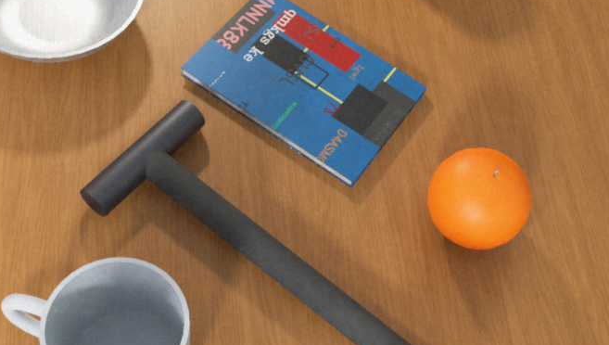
How far is it from the hammer near 253,243 over to point 411,25? Reply in plain English.
Answer: Roughly 0.279 m in a straight line.
What distance is the mug near 110,326 from the camera at? Reply in plain English.
Answer: 0.571 m, roughly.
Which of point 341,60 or the hammer near 253,243 is the shorter distance from the camera? Reply in plain English.
Answer: The hammer near 253,243.
How far apart, point to point, are the mug near 110,326 and point 368,149? Reply in plain English.
Answer: Estimated: 0.246 m.
